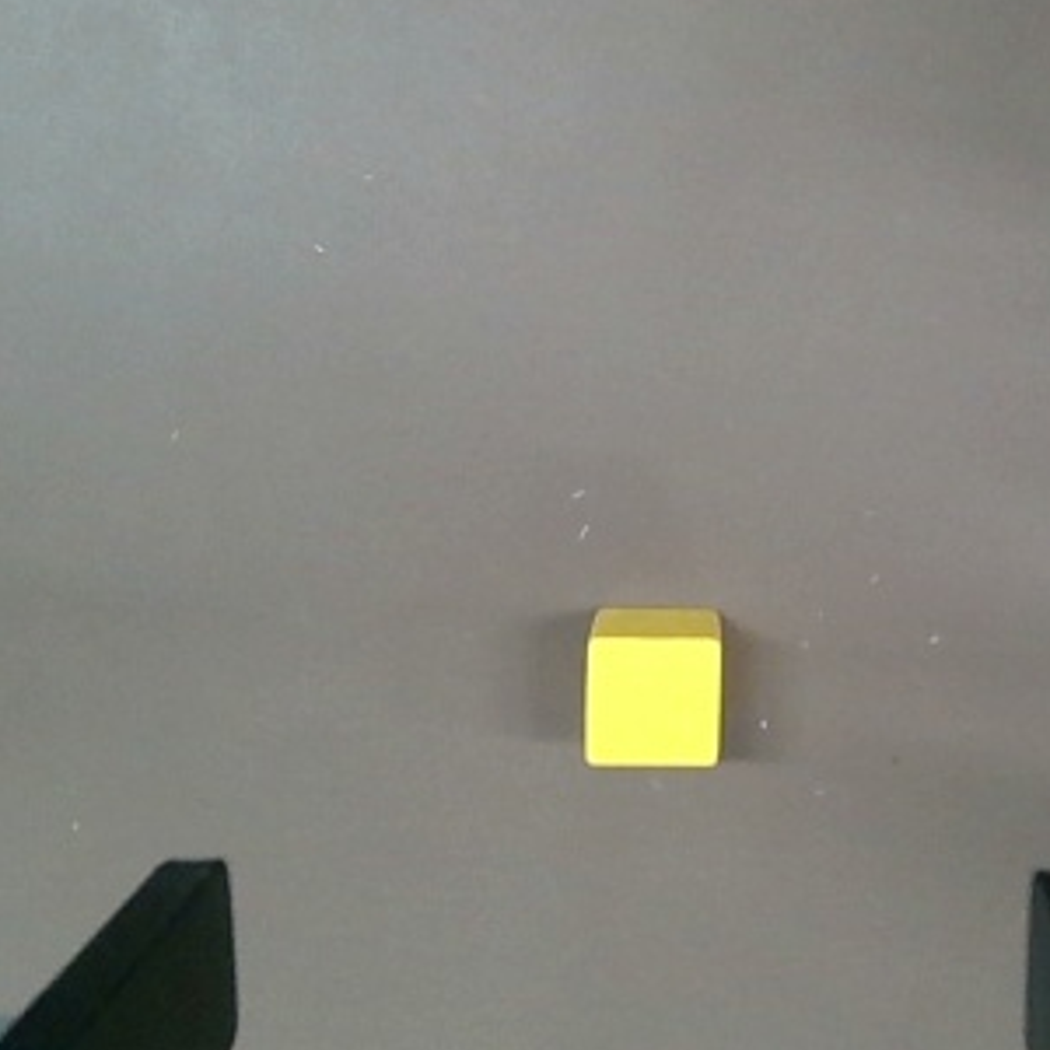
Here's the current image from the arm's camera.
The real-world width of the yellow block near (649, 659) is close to 1.9 in.
